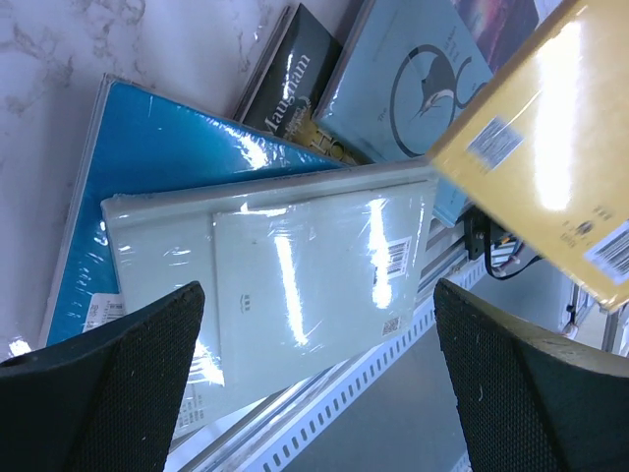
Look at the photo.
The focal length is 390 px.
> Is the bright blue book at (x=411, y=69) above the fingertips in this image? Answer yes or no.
Yes.
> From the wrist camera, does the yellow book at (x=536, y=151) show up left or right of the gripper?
Relative to the gripper, the yellow book at (x=536, y=151) is on the right.
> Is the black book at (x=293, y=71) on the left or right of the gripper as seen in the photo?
In the photo, the black book at (x=293, y=71) is found to the left of the gripper.
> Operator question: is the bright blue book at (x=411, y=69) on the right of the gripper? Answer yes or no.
Yes.
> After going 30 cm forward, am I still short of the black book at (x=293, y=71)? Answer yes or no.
No.
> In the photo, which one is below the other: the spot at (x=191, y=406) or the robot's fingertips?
In the photo, the spot at (x=191, y=406) is below the robot's fingertips.
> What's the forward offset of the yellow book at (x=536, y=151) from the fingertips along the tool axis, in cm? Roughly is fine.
The remaining forward travel before the fingers are even with the yellow book at (x=536, y=151) is 6 cm.
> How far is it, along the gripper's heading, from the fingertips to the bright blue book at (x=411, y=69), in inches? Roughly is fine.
Looking down the gripper's axis, the fingertips are behind the bright blue book at (x=411, y=69) by 8 in.
